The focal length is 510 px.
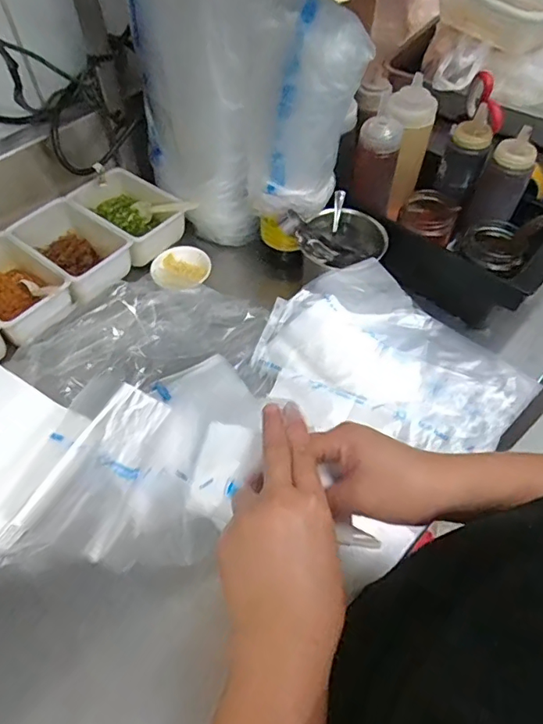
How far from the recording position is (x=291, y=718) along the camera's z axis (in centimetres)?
26.3

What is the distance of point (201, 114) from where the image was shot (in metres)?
0.533

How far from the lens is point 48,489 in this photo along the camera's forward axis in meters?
0.445

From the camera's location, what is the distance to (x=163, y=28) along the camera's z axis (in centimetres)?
48.9

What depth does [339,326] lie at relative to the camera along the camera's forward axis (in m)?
0.557

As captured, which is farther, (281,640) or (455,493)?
(455,493)

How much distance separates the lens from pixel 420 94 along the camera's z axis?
579mm

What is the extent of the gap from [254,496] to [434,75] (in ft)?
2.805

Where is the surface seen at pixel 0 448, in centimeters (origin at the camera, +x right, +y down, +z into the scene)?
(-25.5, 8.1, 47.0)

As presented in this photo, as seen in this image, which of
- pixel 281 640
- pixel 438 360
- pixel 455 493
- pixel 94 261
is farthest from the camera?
pixel 94 261

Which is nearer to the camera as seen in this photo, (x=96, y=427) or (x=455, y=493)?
(x=455, y=493)

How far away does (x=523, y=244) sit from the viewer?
1.874 feet

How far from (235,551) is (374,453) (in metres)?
0.113

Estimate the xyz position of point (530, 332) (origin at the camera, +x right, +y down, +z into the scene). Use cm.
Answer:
(30.1, -3.6, 60.9)

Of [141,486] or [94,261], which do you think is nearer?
[141,486]

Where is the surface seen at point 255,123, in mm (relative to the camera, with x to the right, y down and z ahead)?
(-16, -245, 508)

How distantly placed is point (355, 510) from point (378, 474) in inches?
1.13

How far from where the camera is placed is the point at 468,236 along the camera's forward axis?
1.865 ft

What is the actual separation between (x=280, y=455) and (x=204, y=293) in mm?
279

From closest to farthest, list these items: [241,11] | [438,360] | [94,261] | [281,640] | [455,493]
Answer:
[281,640] < [455,493] < [241,11] < [438,360] < [94,261]

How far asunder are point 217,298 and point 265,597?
1.131 feet

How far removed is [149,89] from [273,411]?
17.53 inches

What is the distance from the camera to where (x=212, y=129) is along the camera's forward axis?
0.539 meters
